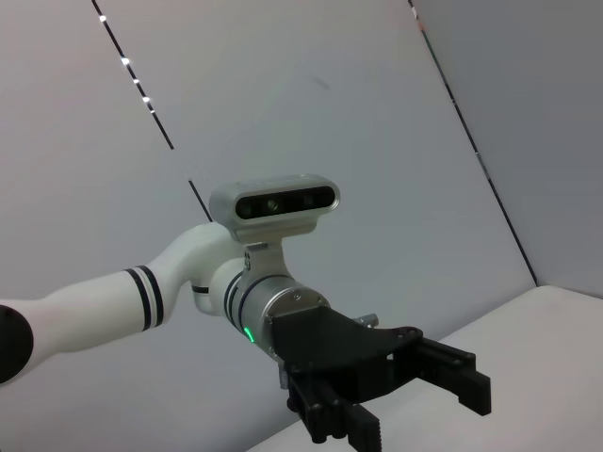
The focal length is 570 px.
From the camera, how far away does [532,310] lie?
2.701 ft

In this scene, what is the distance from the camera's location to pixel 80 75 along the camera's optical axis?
2.388 feet

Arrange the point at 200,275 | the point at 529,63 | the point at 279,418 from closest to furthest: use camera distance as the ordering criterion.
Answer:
the point at 200,275 → the point at 529,63 → the point at 279,418

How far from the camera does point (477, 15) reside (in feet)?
2.29

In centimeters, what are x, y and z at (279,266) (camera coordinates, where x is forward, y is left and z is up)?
(45.1, 2.3, -3.1)

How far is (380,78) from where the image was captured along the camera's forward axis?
0.82 metres

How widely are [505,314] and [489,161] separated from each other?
228mm

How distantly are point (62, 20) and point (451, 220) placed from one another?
602mm

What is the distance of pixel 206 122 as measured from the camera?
77.2 cm

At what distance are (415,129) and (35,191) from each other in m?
0.53

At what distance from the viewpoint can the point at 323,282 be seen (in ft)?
2.76

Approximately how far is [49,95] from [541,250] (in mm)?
707

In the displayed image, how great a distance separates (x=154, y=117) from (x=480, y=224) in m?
0.51

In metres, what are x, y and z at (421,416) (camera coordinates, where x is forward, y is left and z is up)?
(0.694, -0.137, -0.229)

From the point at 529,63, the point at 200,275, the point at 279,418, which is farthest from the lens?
the point at 279,418

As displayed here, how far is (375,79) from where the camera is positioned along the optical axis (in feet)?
2.69

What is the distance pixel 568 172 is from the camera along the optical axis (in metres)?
0.69

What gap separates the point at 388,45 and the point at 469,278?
37.3 centimetres

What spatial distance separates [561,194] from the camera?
0.73 metres

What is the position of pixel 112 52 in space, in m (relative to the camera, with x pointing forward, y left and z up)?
(0.733, 0.249, 0.223)

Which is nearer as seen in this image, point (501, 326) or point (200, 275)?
point (200, 275)

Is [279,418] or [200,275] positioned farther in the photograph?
[279,418]
